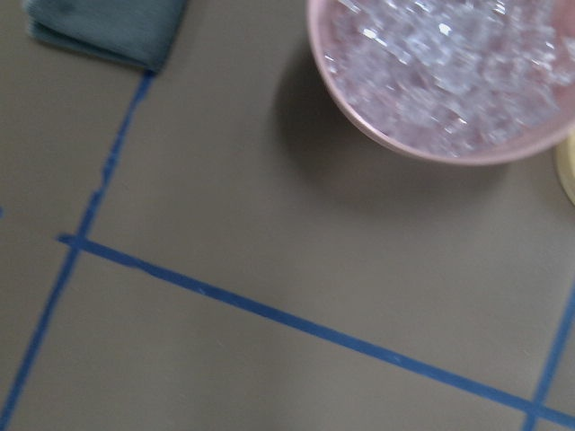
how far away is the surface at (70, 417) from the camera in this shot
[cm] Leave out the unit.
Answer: 33.9
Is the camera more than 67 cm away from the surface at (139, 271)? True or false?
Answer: false
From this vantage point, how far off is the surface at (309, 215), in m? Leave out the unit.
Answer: 0.347
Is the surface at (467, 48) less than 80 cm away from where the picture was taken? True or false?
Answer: true
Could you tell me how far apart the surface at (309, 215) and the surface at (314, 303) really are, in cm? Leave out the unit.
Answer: 7.2
